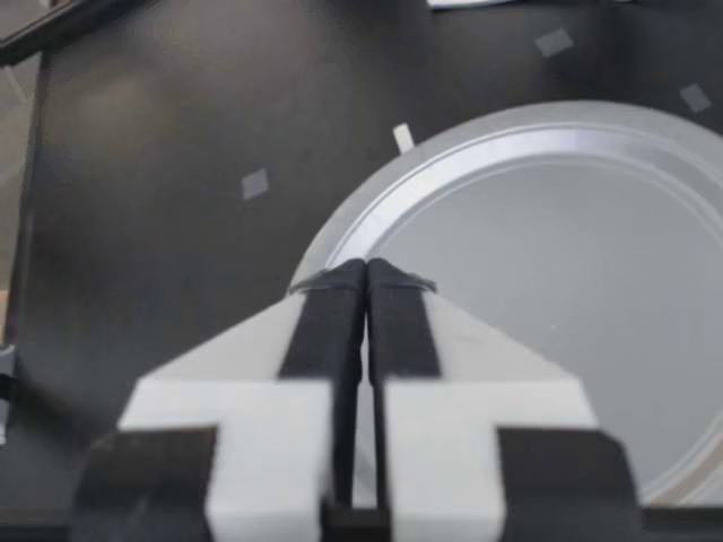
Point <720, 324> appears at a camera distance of 31.1 cm.
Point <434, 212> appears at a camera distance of 41.2 cm.
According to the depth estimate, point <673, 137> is 36.1 cm from the camera.
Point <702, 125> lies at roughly 37.0 cm from the camera.
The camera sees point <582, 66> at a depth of 42.6 cm.
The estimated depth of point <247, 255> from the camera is 45.6 cm.
